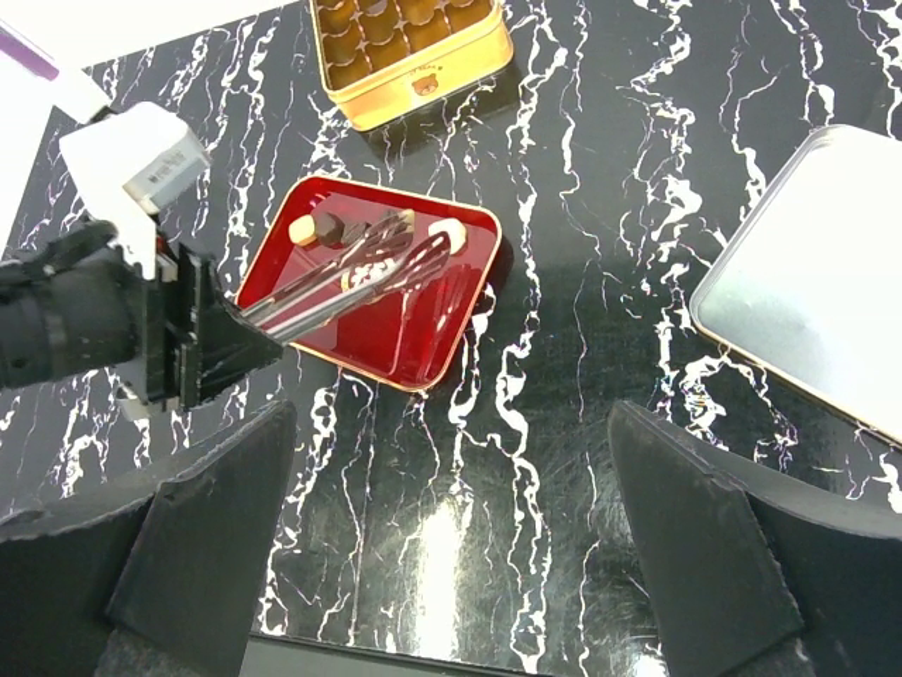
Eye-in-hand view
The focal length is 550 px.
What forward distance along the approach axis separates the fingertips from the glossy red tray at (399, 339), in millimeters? 232
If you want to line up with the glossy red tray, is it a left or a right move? left
